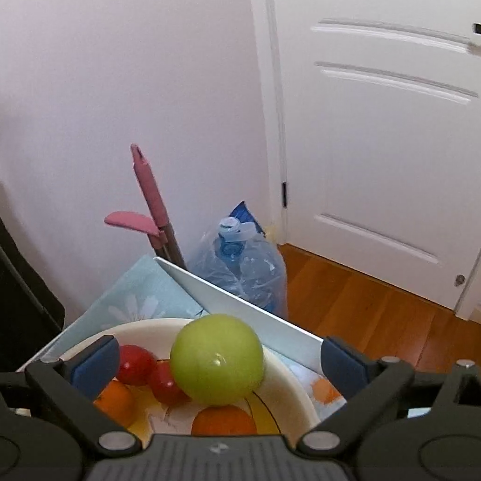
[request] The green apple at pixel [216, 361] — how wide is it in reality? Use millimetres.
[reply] about 52 mm
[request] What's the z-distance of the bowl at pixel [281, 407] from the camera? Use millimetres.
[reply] about 199 mm
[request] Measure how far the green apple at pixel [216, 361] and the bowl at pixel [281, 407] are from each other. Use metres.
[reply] about 0.060 m
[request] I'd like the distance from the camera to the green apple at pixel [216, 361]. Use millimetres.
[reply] about 177 mm
